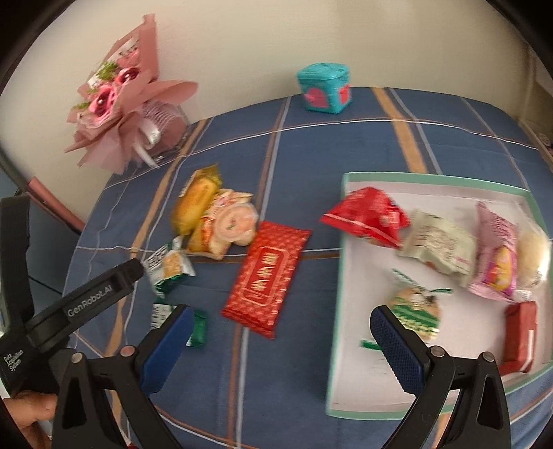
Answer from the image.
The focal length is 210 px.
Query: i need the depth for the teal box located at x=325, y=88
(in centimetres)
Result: 27.8 cm.
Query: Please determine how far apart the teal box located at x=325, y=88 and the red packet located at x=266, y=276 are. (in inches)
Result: 12.3 in.
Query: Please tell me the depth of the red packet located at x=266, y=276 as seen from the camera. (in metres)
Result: 0.208 m.
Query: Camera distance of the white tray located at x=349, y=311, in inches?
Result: 6.9 in.
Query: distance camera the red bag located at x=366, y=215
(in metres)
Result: 0.159 m.
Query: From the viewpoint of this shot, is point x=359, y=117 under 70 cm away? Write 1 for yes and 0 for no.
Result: 1
